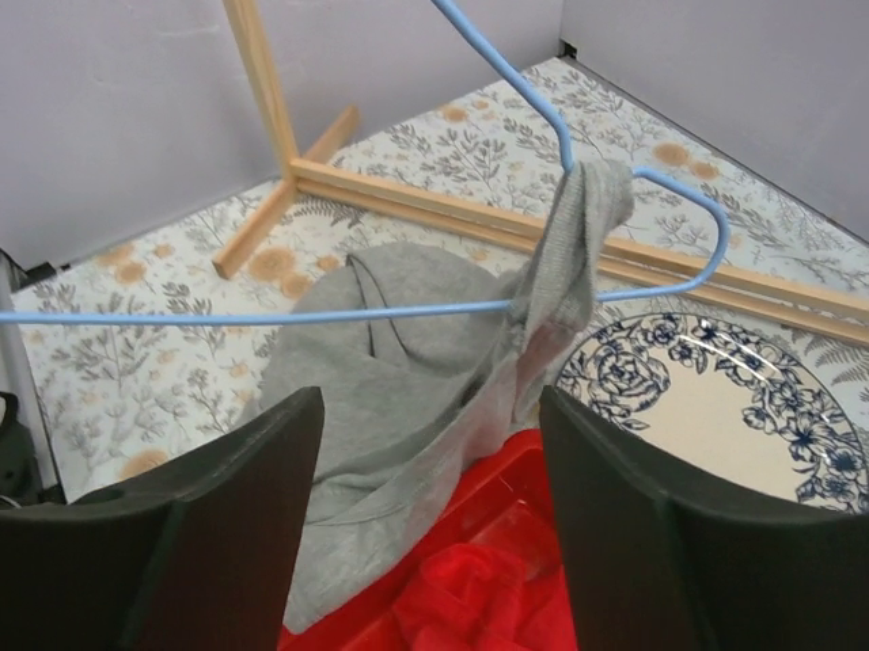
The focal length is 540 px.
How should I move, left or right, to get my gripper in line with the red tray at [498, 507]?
right
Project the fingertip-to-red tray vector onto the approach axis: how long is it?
6.1 cm
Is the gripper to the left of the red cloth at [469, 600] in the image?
yes
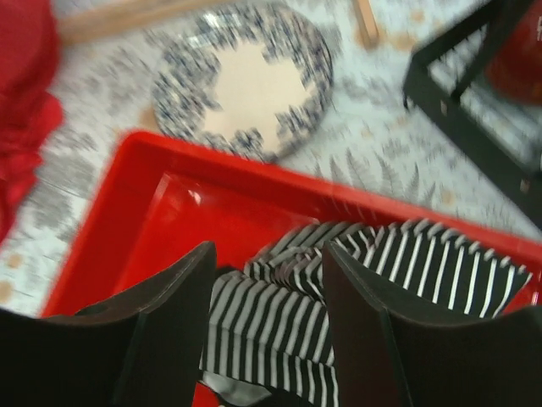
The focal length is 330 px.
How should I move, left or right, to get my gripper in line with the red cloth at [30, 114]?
left
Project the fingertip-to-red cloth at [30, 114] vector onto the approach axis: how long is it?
29.1 cm
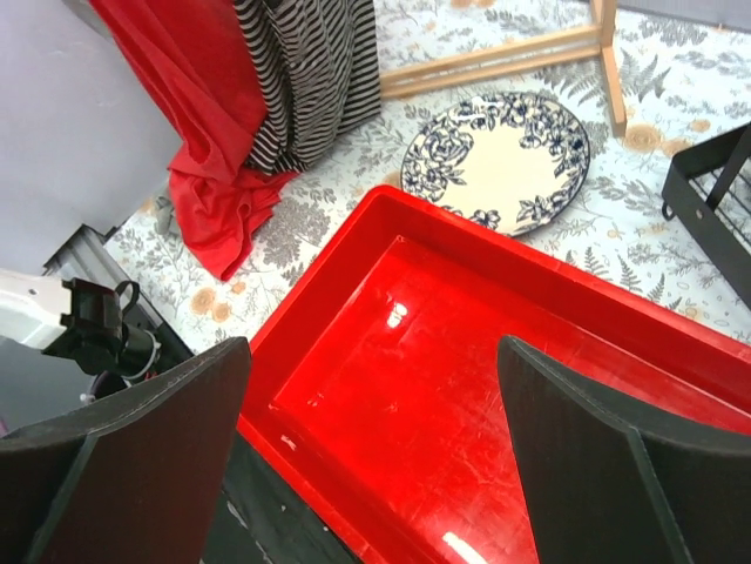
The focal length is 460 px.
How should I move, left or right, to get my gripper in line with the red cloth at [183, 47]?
left
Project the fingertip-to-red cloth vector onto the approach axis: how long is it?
39.4 cm
